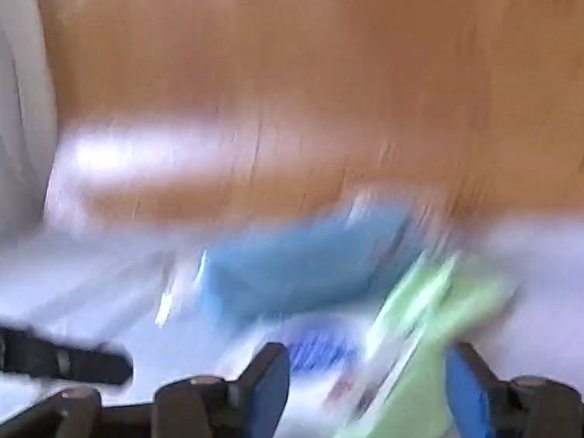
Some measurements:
- How long is the blue pouch? [cm]
- 14.3 cm.
- need width of the blue pouch
[cm]
- 5.5 cm.
